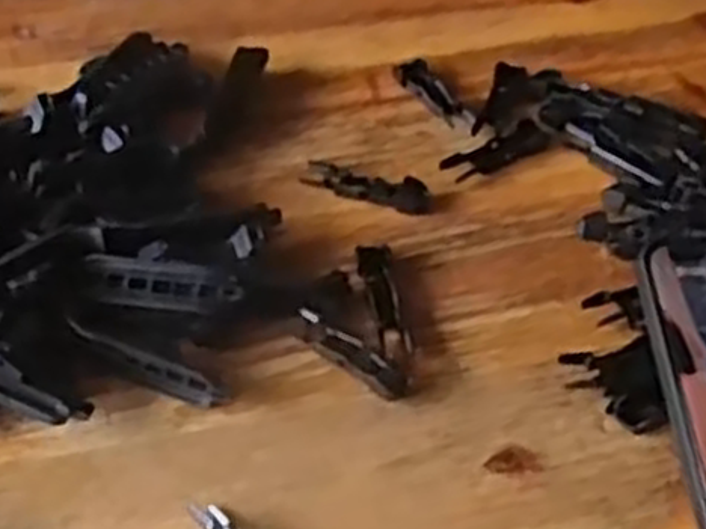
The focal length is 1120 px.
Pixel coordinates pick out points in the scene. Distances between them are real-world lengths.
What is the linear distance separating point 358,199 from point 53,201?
0.130 m

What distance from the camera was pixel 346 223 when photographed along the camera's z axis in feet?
1.577

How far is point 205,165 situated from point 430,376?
0.143m

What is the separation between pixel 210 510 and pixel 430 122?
0.757 ft

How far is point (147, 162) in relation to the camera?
0.480 m

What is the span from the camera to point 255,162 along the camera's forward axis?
1.646 ft

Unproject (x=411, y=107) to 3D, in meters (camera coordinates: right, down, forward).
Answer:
(0.028, -0.075, 0.539)

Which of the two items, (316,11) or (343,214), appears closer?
(343,214)

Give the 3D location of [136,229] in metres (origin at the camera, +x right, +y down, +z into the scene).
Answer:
(-0.086, -0.014, 0.444)

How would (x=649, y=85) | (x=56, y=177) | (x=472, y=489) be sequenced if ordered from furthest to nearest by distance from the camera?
(x=649, y=85) > (x=56, y=177) > (x=472, y=489)

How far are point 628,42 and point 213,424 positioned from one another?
0.325 m

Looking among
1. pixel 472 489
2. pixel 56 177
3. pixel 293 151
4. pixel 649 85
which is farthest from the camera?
pixel 649 85

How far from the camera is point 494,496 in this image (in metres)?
0.391

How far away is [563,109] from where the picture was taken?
1.753 feet

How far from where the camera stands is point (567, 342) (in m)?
0.444

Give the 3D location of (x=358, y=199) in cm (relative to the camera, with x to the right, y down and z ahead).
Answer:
(0.2, -2.8, 49.1)

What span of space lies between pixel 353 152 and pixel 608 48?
163 millimetres

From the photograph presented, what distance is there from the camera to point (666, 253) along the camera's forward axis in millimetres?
421

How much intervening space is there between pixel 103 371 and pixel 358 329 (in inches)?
3.88

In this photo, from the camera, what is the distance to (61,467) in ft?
1.275

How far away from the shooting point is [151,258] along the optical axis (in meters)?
0.440

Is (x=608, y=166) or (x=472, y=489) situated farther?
(x=608, y=166)

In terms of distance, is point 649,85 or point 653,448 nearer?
point 653,448
